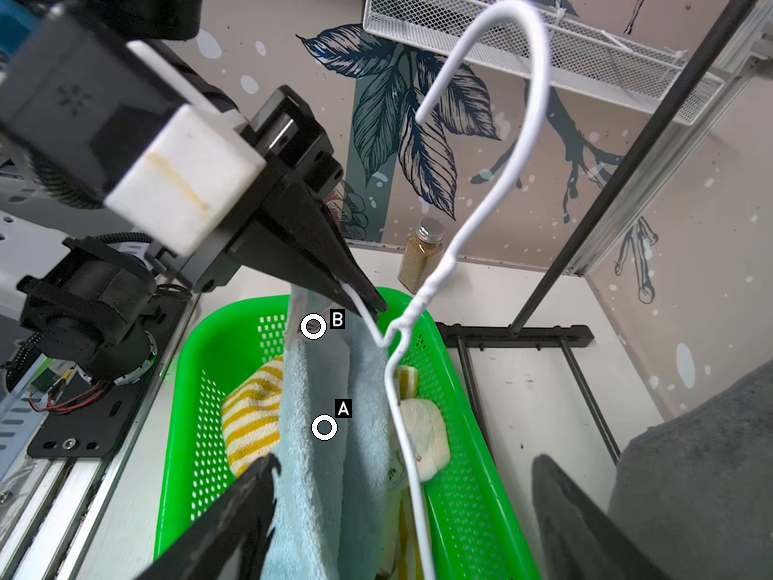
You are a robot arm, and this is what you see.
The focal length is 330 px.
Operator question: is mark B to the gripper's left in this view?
Yes.
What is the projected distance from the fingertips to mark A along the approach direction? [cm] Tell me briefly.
11.3 centimeters or so.
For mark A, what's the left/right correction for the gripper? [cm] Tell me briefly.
About 6.2 centimeters left, I think.
